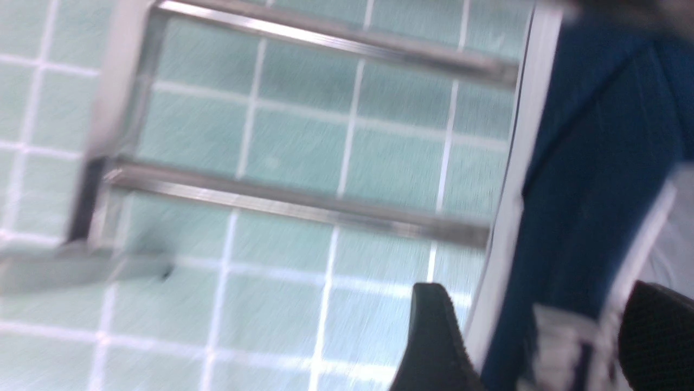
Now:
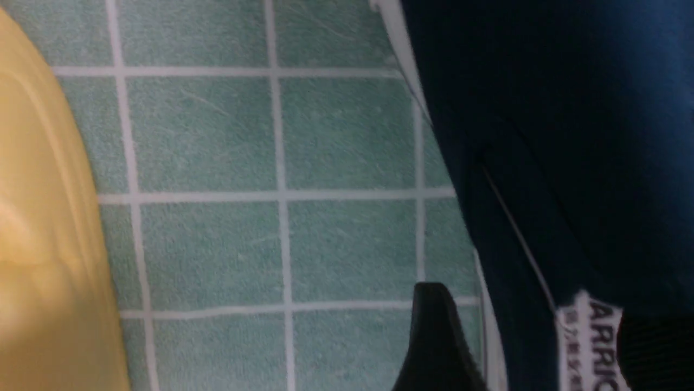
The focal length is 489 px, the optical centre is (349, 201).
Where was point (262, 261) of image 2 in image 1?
out of view
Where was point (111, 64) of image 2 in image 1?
out of view
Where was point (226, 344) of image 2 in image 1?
out of view
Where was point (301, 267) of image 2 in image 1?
out of view
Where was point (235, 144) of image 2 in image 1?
out of view
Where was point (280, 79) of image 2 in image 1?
out of view
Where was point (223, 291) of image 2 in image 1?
out of view
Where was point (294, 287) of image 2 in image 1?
out of view
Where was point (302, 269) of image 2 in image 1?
out of view
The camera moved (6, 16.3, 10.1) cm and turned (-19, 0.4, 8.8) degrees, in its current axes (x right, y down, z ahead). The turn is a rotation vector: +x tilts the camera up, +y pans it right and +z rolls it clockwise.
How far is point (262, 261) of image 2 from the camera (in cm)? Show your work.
Same point in image 1: out of view, so can't triangulate
Depth by eye ≈ 17.3 cm
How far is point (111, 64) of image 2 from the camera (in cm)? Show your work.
Same point in image 1: out of view, so can't triangulate
Depth by eye ≈ 15.7 cm
